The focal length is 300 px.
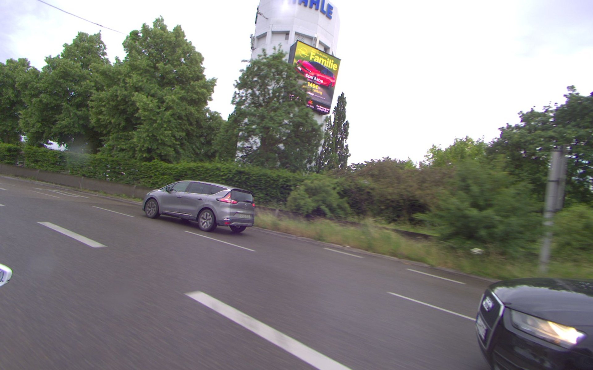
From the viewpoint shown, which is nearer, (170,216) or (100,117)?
(170,216)

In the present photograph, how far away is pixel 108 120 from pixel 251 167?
35.6 feet

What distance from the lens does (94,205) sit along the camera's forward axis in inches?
546

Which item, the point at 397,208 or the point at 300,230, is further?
the point at 397,208

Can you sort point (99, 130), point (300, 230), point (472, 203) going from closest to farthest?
1. point (472, 203)
2. point (300, 230)
3. point (99, 130)

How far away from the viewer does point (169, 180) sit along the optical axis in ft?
62.9

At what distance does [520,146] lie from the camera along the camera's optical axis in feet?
77.8

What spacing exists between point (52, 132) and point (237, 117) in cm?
1622

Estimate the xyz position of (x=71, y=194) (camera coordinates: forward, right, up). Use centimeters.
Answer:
(1877, -1394, -7)

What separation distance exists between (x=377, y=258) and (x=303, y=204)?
5188mm

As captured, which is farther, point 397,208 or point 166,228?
point 397,208

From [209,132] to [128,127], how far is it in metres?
5.74

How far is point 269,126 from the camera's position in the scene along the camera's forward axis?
1804 centimetres

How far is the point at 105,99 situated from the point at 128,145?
12.5 feet

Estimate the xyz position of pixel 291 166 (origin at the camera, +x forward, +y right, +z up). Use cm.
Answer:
(2043, -43, 171)

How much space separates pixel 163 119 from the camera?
2032 cm

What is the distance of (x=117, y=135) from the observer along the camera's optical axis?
21726mm

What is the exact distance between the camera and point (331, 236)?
39.4 feet

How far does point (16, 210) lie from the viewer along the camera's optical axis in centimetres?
907

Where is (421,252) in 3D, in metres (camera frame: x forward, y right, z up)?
(10.73, 4.35, -2.02)

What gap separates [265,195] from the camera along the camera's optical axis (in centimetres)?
1799

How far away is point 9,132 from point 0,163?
5.07 m

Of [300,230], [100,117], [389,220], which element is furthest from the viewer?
[100,117]
